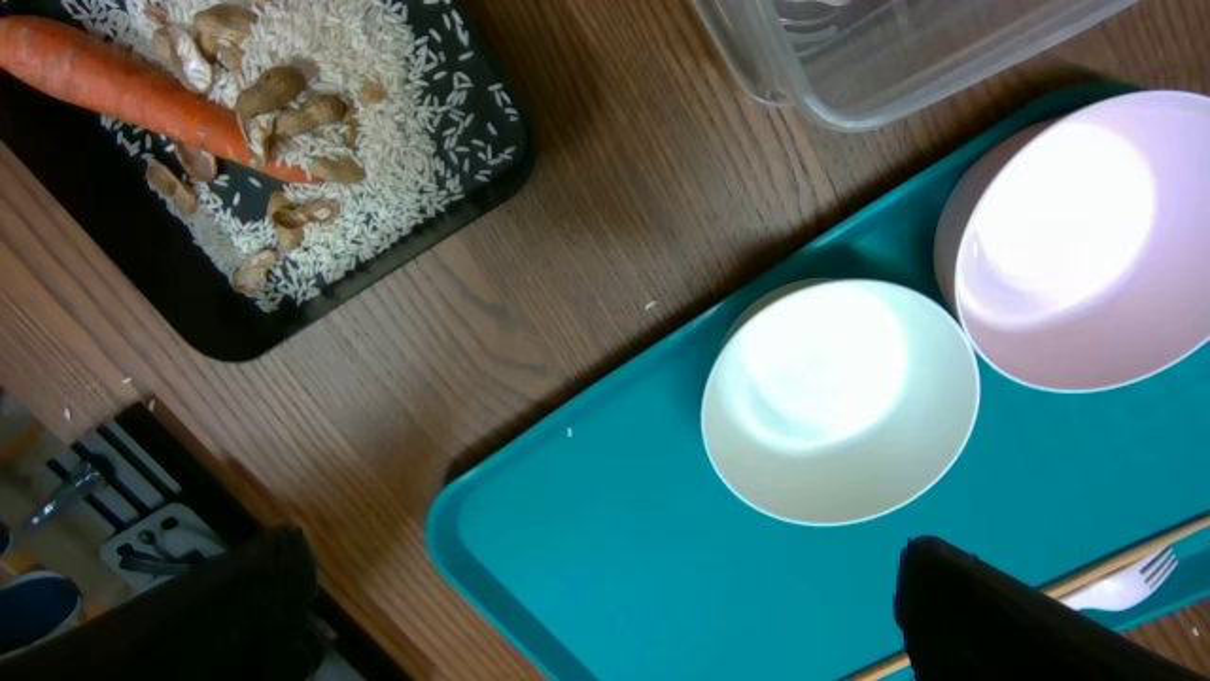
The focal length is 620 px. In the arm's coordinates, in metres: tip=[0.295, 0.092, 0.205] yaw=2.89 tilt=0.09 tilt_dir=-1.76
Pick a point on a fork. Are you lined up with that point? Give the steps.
Fork: at (1120, 589)
Spot straight below the gripper: (609, 252)
Error right in the picture ≈ 0.297 m
Error up in the picture ≈ -0.187 m
Picture right, in the arm's axes = (cos(yaw), sin(yaw)) = (cos(2.89), sin(2.89)) = (-0.969, 0.249)
Picture up, in the arm's axes = (-sin(yaw), cos(yaw)) = (-0.249, -0.969)
Move = error right × picture right + error up × picture up = 0.297 × (-0.969, 0.249) + (-0.187) × (-0.249, -0.969) = (-0.241, 0.255) m
Goal = tip + move = (0.295, 0.092) + (-0.241, 0.255) = (0.054, 0.347) m
Length of the move = √((-0.241)² + 0.255²) = 0.351 m
Lined up (within 0.02 m)? 0.351 ≥ 0.02, so no
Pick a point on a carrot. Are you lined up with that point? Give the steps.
Carrot: at (65, 63)
Spot straight below the gripper: (609, 252)
Error right in the picture ≈ -0.220 m
Error up in the picture ≈ 0.081 m
Picture right, in the arm's axes = (cos(yaw), sin(yaw)) = (cos(2.89), sin(2.89)) = (-0.969, 0.249)
Picture up, in the arm's axes = (-sin(yaw), cos(yaw)) = (-0.249, -0.969)
Move = error right × picture right + error up × picture up = -0.220 × (-0.969, 0.249) + 0.081 × (-0.249, -0.969) = (0.193, -0.133) m
Goal = tip + move = (0.295, 0.092) + (0.193, -0.133) = (0.488, -0.041) m
Length of the move = √(0.193² + (-0.133)²) = 0.234 m
Lined up (within 0.02 m)? 0.234 ≥ 0.02, so no
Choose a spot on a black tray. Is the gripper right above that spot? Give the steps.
Black tray: at (51, 133)
Spot straight below the gripper: (609, 252)
Error right in the picture ≈ -0.251 m
Error up in the picture ≈ 0.052 m
Picture right, in the arm's axes = (cos(yaw), sin(yaw)) = (cos(2.89), sin(2.89)) = (-0.969, 0.249)
Picture up, in the arm's axes = (-sin(yaw), cos(yaw)) = (-0.249, -0.969)
Move = error right × picture right + error up × picture up = -0.251 × (-0.969, 0.249) + 0.052 × (-0.249, -0.969) = (0.230, -0.113) m
Goal = tip + move = (0.295, 0.092) + (0.230, -0.113) = (0.525, -0.021) m
Length of the move = √(0.230² + (-0.113)²) = 0.256 m
Lined up (within 0.02 m)? 0.256 ≥ 0.02, so no
